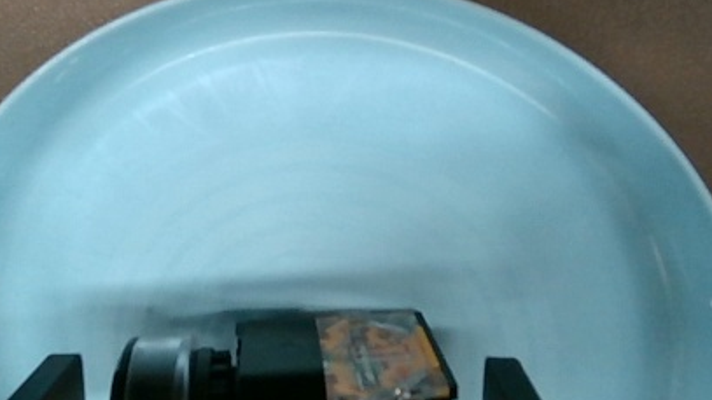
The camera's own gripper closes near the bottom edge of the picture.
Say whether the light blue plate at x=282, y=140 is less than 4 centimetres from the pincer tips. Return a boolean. False
